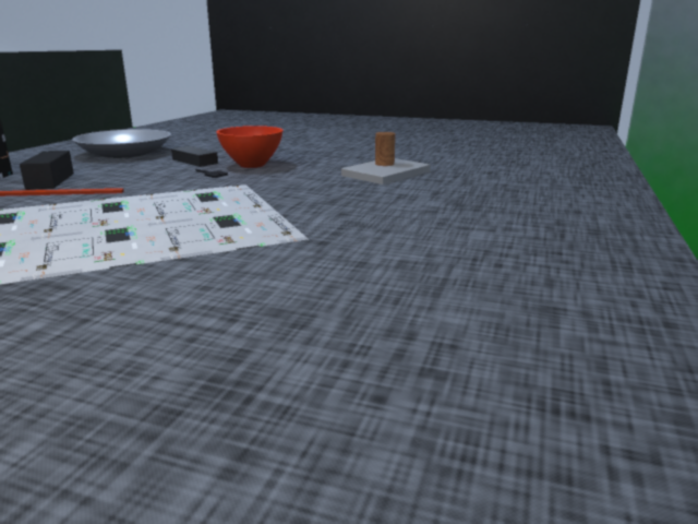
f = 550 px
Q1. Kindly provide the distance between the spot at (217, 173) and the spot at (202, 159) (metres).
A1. 0.06 meters

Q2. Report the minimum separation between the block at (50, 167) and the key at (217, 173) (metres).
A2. 0.15 meters

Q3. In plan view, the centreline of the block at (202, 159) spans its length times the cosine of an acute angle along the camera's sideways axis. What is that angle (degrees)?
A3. 43 deg

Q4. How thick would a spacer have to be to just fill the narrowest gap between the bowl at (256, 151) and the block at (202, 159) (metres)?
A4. 0.02 meters

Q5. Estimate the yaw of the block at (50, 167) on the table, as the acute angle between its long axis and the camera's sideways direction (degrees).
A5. 81 deg

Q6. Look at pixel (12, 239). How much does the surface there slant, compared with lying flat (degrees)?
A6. 0 deg

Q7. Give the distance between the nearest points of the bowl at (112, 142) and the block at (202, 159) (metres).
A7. 0.03 meters

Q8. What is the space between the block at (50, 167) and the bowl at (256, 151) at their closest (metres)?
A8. 0.18 meters

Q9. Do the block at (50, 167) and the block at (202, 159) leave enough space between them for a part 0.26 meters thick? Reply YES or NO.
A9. NO

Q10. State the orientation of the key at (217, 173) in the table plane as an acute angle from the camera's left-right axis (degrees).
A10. 39 deg

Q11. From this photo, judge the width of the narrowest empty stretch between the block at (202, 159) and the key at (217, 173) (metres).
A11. 0.02 meters

